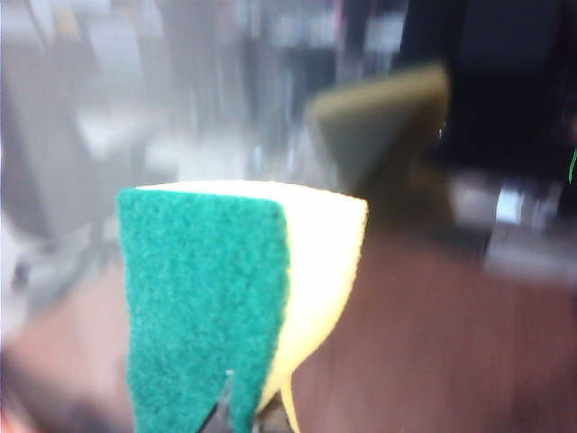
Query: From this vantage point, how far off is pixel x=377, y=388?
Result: About 47.5 cm
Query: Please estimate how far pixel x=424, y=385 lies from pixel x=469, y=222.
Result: About 40.3 cm
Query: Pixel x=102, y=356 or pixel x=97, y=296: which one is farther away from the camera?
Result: Pixel x=97, y=296
